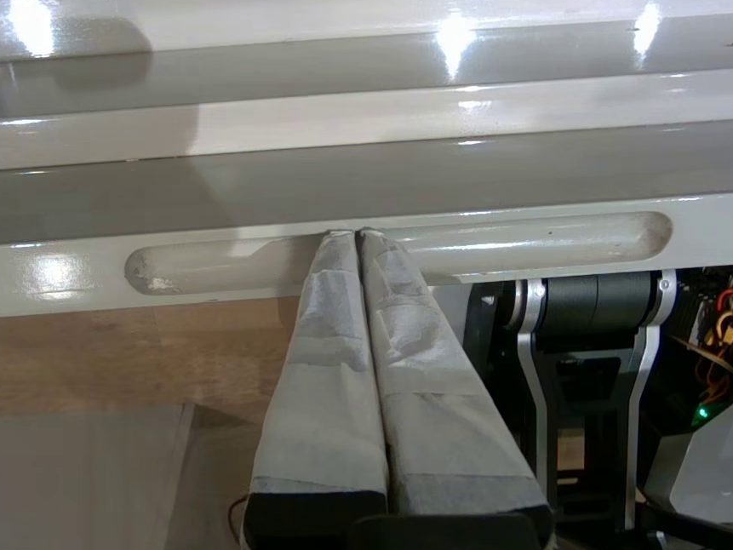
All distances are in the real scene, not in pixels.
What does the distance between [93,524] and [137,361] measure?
0.777ft

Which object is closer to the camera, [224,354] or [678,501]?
[678,501]

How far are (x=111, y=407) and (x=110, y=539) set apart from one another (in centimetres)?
24.3

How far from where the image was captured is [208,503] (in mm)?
800

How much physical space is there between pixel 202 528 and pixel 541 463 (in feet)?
1.54

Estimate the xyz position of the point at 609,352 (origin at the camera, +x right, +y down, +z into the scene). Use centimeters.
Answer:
(26.8, 8.7, 64.2)

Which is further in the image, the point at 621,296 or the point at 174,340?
the point at 174,340

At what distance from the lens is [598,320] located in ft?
2.05

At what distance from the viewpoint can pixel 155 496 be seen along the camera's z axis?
69.2 cm

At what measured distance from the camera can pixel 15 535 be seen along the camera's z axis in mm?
637

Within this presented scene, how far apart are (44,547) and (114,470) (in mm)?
125

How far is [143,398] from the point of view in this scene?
2.739 ft

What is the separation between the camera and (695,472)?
680 millimetres

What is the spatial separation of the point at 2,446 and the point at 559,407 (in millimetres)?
773

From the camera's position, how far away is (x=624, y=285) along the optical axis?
0.61 metres

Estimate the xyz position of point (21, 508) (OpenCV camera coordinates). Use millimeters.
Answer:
(-450, 306, 669)

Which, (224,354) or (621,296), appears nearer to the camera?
(621,296)

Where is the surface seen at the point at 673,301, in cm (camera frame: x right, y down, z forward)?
(32.2, 2.9, 61.8)

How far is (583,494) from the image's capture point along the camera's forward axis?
2.234ft

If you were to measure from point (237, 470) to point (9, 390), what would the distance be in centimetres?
38.8

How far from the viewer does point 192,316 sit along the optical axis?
0.79m
